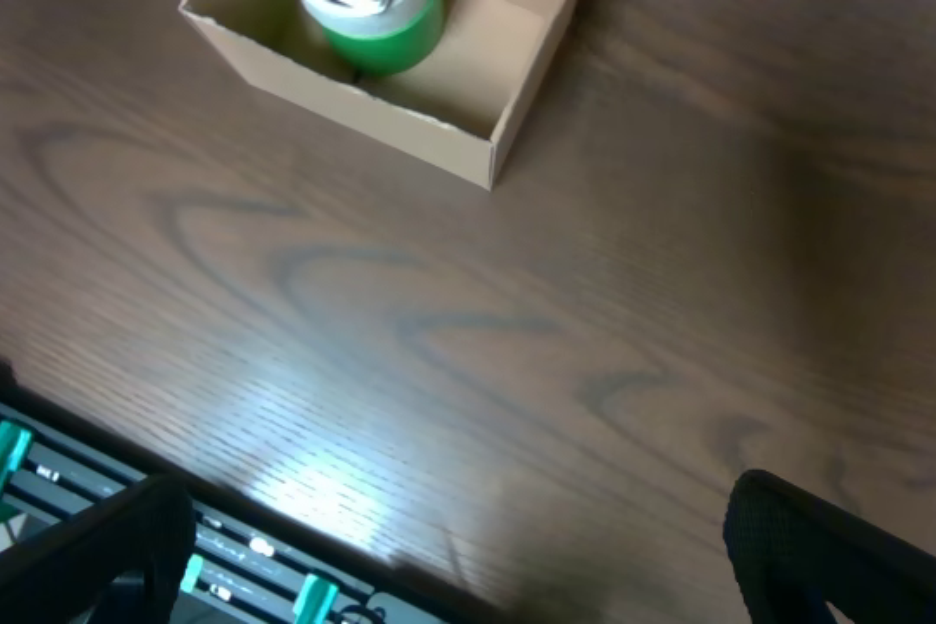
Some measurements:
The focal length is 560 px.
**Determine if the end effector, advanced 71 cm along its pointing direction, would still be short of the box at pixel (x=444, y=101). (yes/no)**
No

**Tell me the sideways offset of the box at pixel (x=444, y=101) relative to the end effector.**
I'd say 1.1 cm to the left.

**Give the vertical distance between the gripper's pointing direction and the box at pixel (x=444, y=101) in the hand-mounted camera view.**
Moving 4.1 cm up aligns it.

